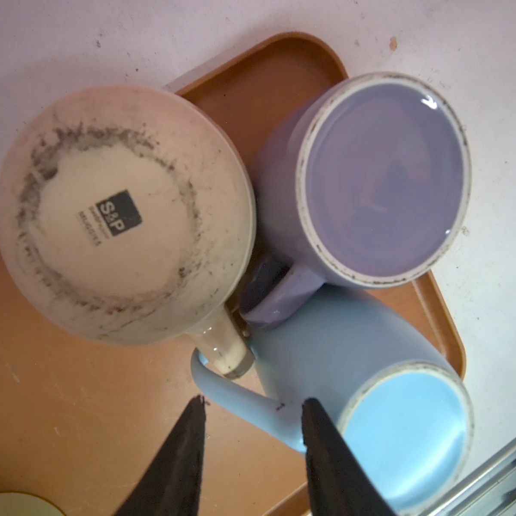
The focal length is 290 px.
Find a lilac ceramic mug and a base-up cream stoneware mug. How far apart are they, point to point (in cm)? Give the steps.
Lilac ceramic mug: at (361, 179), depth ~ 10.7 cm
Base-up cream stoneware mug: at (123, 207), depth ~ 9.0 cm
Difference in the image plane ~ 8.1 cm
Depth difference = 10.7 - 9.0 = 1.7 cm
Total distance = sqrt(difference in the image plane**2 + depth difference**2) = sqrt(8.1**2 + 1.7**2) = 8.3 cm
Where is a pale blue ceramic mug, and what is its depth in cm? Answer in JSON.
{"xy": [347, 355], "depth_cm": 10.8}
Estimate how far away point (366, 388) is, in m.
0.097
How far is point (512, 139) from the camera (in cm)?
21.5
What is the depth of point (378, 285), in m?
0.111
